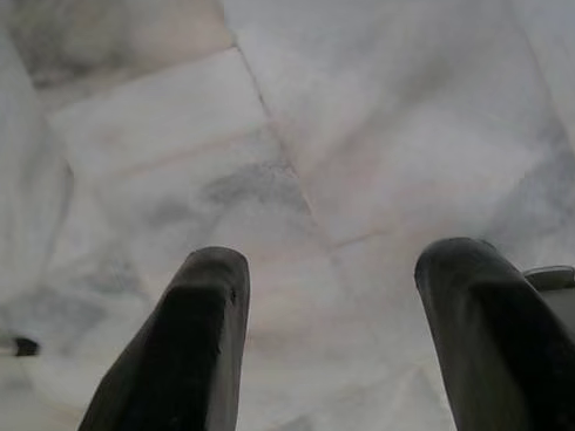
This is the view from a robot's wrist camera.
Operator: What's the distance from my viewpoint to point column 1, row 178? I need it in metres. Roughly is fine.
Robot: 0.80 metres
Operator: Estimate the camera's range to point column 272, row 347. I need it in metres. Roughly is fine.
Robot: 0.66 metres
Operator: Farther one, point column 385, row 351 or point column 36, row 335?
Robot: Point column 36, row 335
Operator: Please tell me the depth of point column 362, row 245 as seen from the camera. I need it in metres. Roughly is fine.
Robot: 0.62 metres
